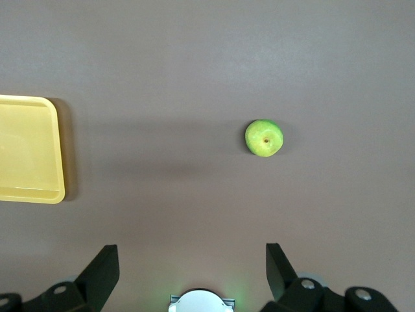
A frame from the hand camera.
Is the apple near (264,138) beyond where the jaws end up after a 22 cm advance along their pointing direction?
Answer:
yep
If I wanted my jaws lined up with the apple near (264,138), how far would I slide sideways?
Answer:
right 13.0 cm
